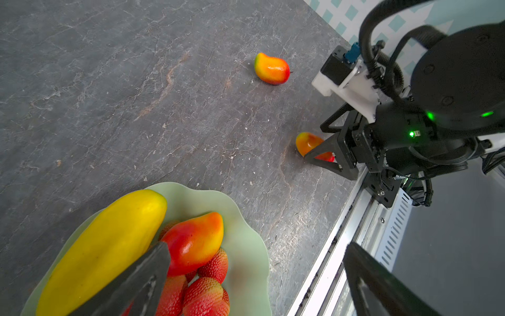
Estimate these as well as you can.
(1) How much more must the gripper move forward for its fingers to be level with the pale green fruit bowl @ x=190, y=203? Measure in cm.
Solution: Looking down the gripper's axis, the fingertips are behind the pale green fruit bowl @ x=190, y=203 by 11.3 centimetres.
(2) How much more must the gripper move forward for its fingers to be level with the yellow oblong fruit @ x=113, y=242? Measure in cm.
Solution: Looking down the gripper's axis, the fingertips are behind the yellow oblong fruit @ x=113, y=242 by 4.2 centimetres.
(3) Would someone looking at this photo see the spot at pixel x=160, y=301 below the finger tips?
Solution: Yes.
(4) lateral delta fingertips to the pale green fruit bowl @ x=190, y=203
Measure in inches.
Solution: The left/right displacement of the pale green fruit bowl @ x=190, y=203 relative to the tool tip is 3.2 inches to the left.
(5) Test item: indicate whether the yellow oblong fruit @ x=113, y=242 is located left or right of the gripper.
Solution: To center on the yellow oblong fruit @ x=113, y=242, the arm must translate left.
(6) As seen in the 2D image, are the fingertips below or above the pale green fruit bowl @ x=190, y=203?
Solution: The fingertips appear below the pale green fruit bowl @ x=190, y=203 in the 2D image.
